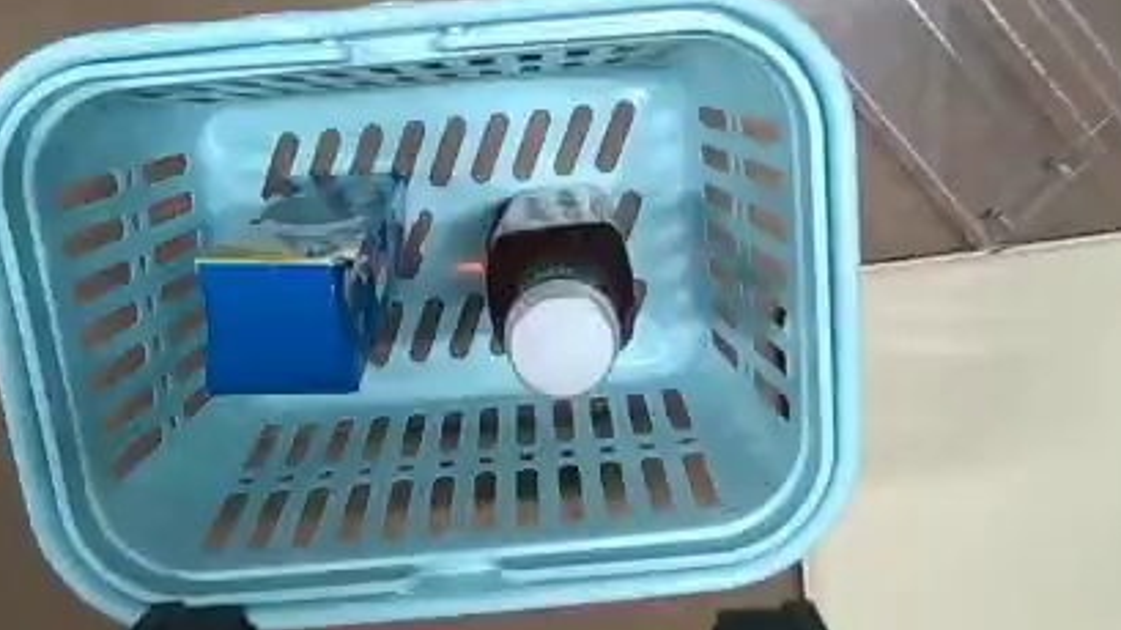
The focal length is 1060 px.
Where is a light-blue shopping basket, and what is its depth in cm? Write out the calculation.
Location: (407, 31)
Endpoints: (392, 3), (448, 617)
Apparent size = √((448 - 392)² + (617 - 3)²) = 617 px
Physical size ≈ 23.3 cm
Distance from the camera = focal length × physical size / apparent size = 1060 × 23.3 / 617 = 40.0 cm
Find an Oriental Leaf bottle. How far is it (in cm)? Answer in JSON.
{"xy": [563, 299], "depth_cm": 36.8}
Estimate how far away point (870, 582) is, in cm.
61.7
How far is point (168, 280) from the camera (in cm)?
50.3
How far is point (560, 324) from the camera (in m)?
0.369
